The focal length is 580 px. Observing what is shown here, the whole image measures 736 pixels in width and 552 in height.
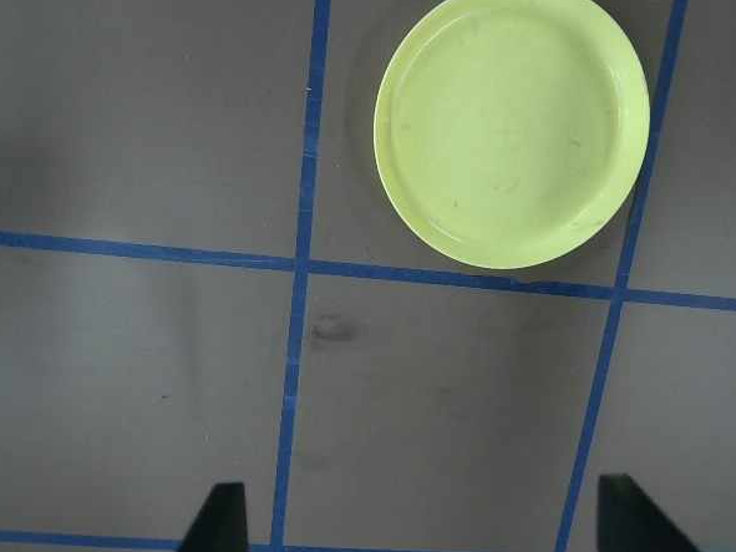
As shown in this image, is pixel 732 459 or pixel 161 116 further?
pixel 732 459

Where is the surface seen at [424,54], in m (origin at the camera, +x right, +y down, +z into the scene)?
(0.036, -0.144, 0.374)

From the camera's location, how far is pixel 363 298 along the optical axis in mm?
420

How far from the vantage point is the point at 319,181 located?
0.397 m

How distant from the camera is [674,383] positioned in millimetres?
452

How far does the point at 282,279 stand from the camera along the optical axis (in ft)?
1.353

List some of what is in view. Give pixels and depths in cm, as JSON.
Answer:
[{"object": "yellow plate", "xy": [512, 120], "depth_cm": 39.0}]

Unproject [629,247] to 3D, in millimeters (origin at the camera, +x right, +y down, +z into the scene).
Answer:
(193, -21, 422)

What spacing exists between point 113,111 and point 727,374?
49.5 centimetres

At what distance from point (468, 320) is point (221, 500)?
0.315 metres

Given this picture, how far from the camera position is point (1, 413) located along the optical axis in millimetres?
426

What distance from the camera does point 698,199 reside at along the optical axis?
1.364 feet

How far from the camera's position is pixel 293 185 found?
397 millimetres

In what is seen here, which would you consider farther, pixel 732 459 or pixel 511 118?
pixel 732 459

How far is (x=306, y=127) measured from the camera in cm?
38.8

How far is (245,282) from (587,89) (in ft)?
0.886

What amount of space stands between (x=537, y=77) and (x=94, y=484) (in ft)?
1.446

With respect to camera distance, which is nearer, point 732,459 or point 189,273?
point 189,273
